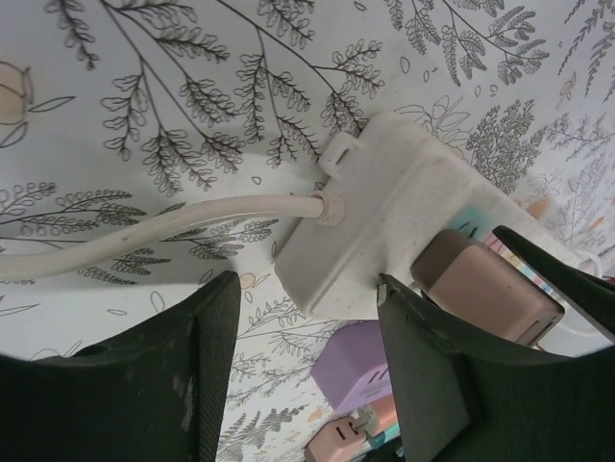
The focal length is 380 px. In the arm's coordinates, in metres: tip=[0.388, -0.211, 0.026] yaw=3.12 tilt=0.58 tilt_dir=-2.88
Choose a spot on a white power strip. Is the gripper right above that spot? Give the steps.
White power strip: pixel (405, 187)
Where the gripper would land: (306, 279)
Error right in the picture ≈ 0.027 m
Error up in the picture ≈ 0.043 m
Picture right, in the arm's axes = (cos(yaw), sin(yaw)) = (cos(3.12), sin(3.12)) = (-1.000, 0.022)
Picture up, in the arm's axes = (-sin(yaw), cos(yaw)) = (-0.022, -1.000)
Move = error right * picture right + error up * picture up = 0.027 * (-1.000, 0.022) + 0.043 * (-0.022, -1.000) = (-0.028, -0.042) m
Target = tip + move = (0.388, -0.211) + (-0.028, -0.042) = (0.360, -0.253) m
Distance to move = sqrt((-0.028)^2 + (-0.042)^2) = 0.050 m
Lined up (within 0.02 m)? 0.050 >= 0.02, so no
